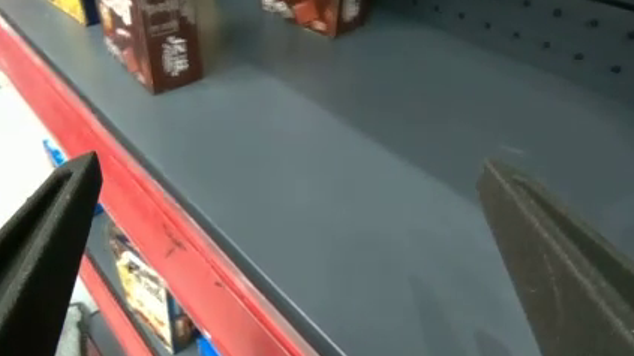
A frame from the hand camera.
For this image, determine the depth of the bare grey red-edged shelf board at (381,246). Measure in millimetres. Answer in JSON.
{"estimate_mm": 284}
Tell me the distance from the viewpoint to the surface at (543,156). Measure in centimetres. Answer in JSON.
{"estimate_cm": 34.5}
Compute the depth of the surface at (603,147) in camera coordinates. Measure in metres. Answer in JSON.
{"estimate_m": 0.354}
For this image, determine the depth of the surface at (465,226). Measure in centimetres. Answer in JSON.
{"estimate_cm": 29.5}
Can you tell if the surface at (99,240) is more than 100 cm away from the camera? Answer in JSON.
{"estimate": false}
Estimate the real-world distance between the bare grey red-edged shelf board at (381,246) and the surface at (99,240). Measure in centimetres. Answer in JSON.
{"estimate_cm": 63.6}
